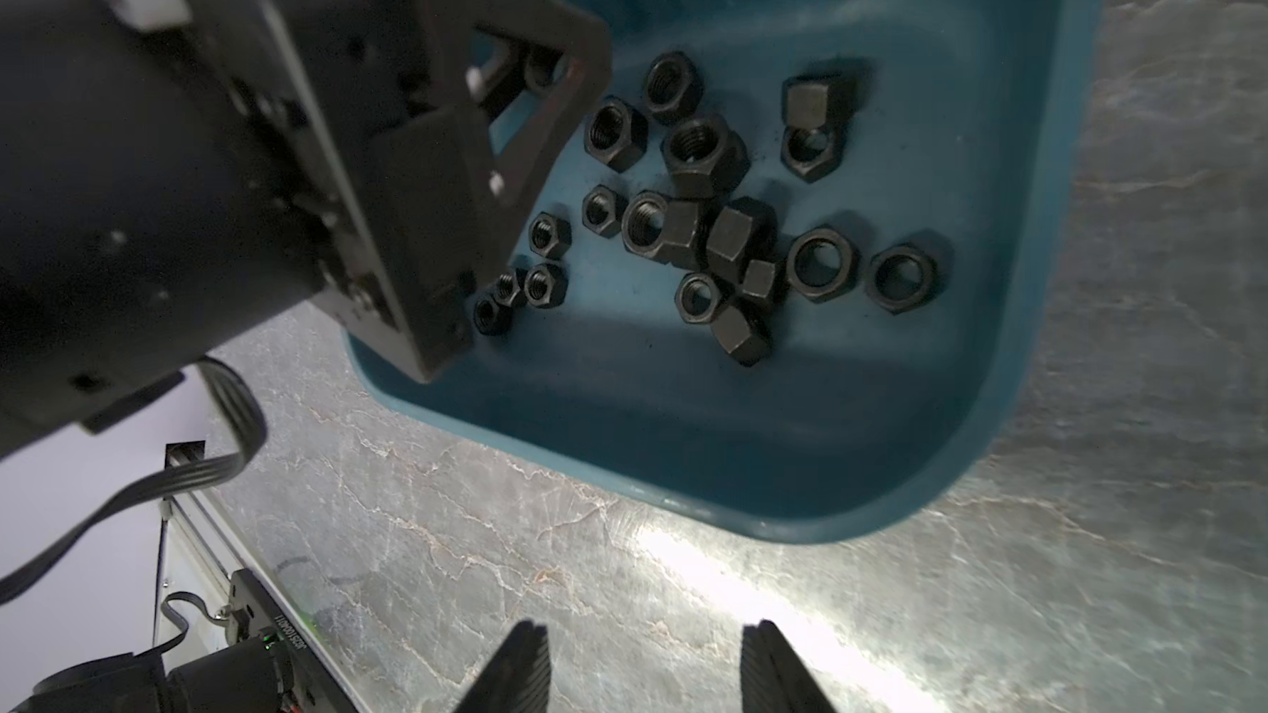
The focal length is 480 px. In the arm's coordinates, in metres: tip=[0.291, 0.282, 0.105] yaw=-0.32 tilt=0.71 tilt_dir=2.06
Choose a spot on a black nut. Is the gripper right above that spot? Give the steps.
Black nut: at (671, 90)
Where the gripper would land: (773, 534)
Error right in the image: about -0.038 m
Error up in the image: about 0.156 m
Image right, in the arm's axes = (cos(yaw), sin(yaw)) = (cos(-0.32), sin(-0.32)) = (0.949, -0.315)
Image up, in the arm's axes = (-sin(yaw), cos(yaw)) = (0.315, 0.949)
Move = error right * image right + error up * image up = -0.038 * (0.949, -0.315) + 0.156 * (0.315, 0.949) = (0.013, 0.160) m
New position = tip + move = (0.291, 0.282) + (0.013, 0.160) = (0.304, 0.442) m
Length of the move = sqrt(0.013^2 + 0.160^2) = 0.161 m
Lined up (within 0.02 m)? 0.161 >= 0.02, so no
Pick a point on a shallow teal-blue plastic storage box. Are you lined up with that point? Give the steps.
Shallow teal-blue plastic storage box: at (809, 446)
Where the gripper would land: (773, 534)
Error right in the image: about 0.013 m
Error up in the image: about 0.031 m
Image right, in the arm's axes = (cos(yaw), sin(yaw)) = (cos(-0.32), sin(-0.32)) = (0.949, -0.315)
Image up, in the arm's axes = (-sin(yaw), cos(yaw)) = (0.315, 0.949)
Move = error right * image right + error up * image up = 0.013 * (0.949, -0.315) + 0.031 * (0.315, 0.949) = (0.022, 0.025) m
New position = tip + move = (0.291, 0.282) + (0.022, 0.025) = (0.313, 0.307) m
Length of the move = sqrt(0.022^2 + 0.025^2) = 0.033 m
Lined up (within 0.02 m)? 0.033 >= 0.02, so no
